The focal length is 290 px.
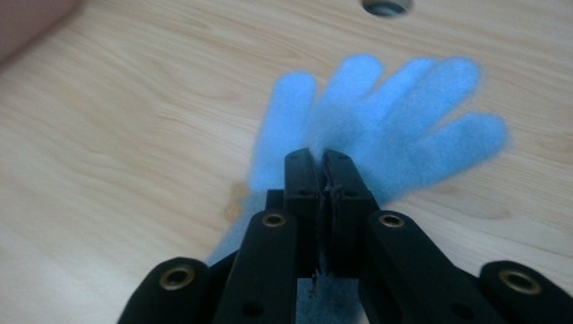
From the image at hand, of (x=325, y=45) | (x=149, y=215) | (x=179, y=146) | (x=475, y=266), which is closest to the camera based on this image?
(x=475, y=266)

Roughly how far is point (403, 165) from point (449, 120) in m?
0.053

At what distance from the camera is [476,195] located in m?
0.191

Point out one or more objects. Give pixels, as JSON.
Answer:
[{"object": "blue glove", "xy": [377, 135]}]

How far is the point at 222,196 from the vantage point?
0.205 meters

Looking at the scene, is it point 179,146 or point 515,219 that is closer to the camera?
point 515,219

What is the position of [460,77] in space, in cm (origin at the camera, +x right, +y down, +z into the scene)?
(13.9, -6.7, 23.3)

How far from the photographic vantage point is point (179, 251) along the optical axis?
190mm

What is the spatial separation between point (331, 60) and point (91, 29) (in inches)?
9.80

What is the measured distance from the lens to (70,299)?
0.182 metres

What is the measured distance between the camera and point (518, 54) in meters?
0.241

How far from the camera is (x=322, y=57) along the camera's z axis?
257 millimetres

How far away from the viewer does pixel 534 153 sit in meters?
0.201

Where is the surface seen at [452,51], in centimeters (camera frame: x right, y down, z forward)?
(14.1, -9.3, 24.8)

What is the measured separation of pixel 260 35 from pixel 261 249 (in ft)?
0.832

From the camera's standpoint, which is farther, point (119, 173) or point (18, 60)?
point (18, 60)

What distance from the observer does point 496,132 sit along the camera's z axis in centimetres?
20.9

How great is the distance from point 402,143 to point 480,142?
58 millimetres
